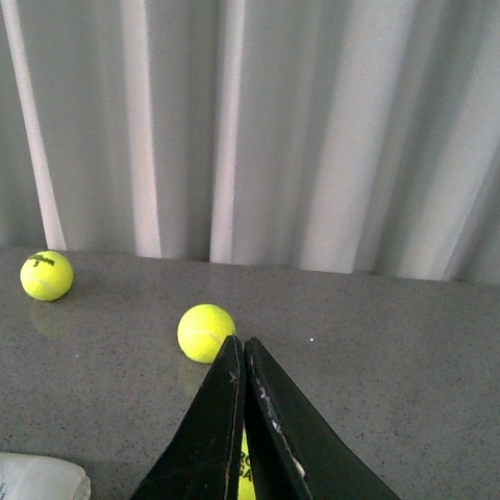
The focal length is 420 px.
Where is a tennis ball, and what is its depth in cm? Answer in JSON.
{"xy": [47, 275], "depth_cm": 54.7}
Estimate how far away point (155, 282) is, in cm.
62.4
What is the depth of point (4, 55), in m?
0.57
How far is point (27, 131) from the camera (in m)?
0.58
